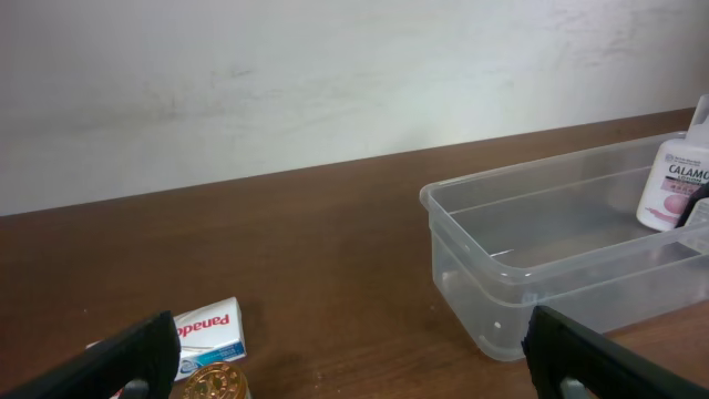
TCP to the white bottle along tool axis: 258 mm
gap fingertips the small gold-lidded jar: 171 mm
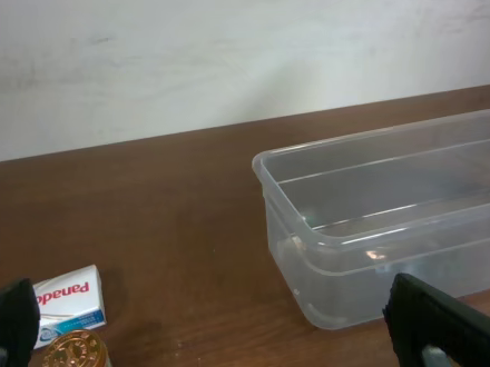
TCP to the small gold-lidded jar along tool axis: 78 mm
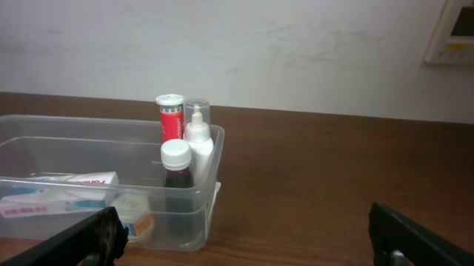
TCP to the container at pixel (49,145) along tool axis: 241 mm
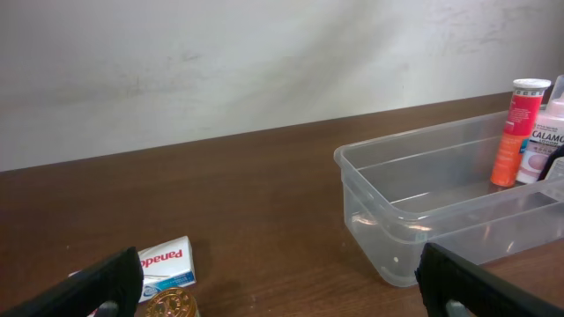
TCP to the white bottle along tool axis: 253 mm
